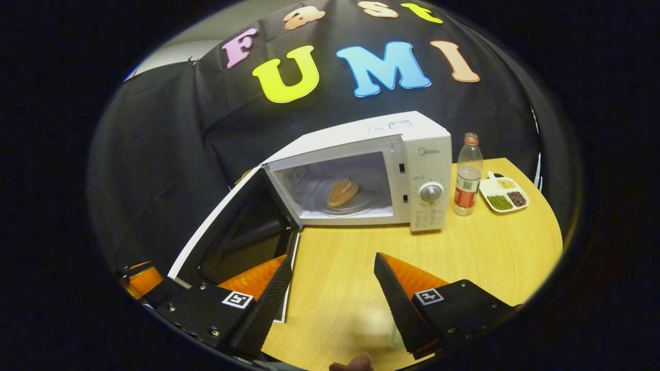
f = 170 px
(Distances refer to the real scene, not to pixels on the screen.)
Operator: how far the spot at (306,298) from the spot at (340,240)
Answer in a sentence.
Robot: As the crow flies, the spot at (306,298) to the spot at (340,240) is 18.3 cm.
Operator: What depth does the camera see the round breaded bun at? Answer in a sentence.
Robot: The depth at the round breaded bun is 45.9 cm.
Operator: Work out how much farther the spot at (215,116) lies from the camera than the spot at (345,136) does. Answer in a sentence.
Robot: Along the viewing axis, the spot at (215,116) lies beyond the spot at (345,136) by 34.4 cm.
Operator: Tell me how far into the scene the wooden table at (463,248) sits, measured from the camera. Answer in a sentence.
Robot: The depth at the wooden table at (463,248) is 23.8 cm.
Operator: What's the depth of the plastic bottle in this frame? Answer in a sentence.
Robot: From the lens, the plastic bottle is about 25.7 cm away.
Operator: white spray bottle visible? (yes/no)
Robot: no
